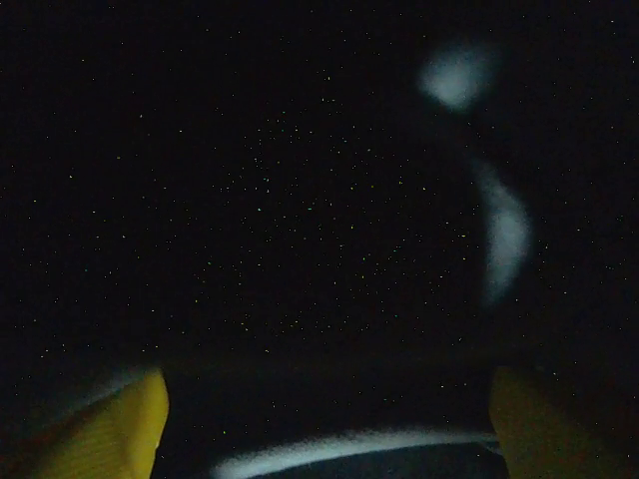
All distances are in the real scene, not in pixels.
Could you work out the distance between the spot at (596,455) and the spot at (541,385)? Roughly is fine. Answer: 20 mm
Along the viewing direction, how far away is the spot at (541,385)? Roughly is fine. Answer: 79 mm
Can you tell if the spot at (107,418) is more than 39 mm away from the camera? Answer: yep
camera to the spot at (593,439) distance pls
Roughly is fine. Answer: 61 mm
